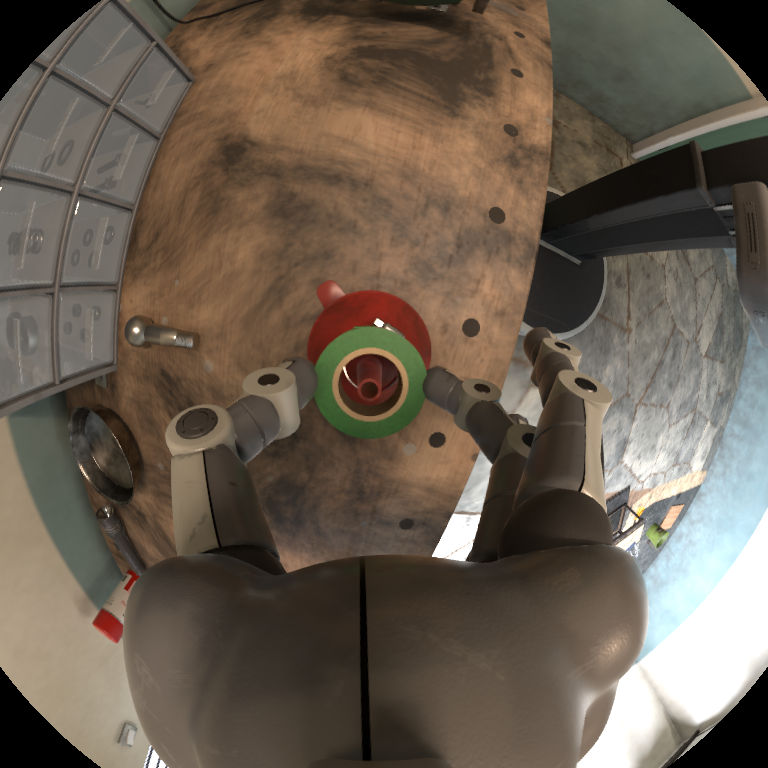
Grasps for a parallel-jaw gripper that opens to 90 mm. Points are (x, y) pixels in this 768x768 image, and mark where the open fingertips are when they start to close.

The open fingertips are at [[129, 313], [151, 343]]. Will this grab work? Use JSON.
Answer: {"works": false, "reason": "blocked"}

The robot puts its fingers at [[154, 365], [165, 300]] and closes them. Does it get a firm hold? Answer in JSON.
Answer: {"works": true}

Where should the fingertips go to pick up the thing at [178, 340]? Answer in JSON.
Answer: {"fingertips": [[163, 355], [170, 314]]}

